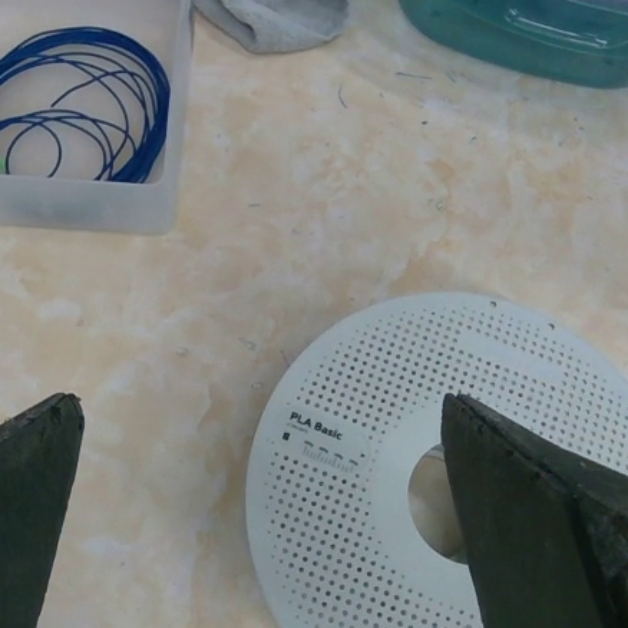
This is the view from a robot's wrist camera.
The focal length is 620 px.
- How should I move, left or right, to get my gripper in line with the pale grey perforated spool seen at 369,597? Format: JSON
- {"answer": "right"}
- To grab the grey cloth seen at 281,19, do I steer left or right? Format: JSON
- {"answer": "right"}
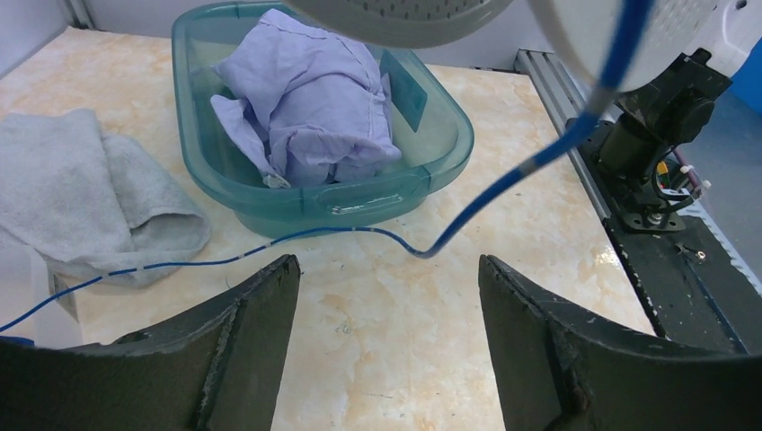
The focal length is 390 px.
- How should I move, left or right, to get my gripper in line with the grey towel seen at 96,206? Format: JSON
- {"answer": "left"}
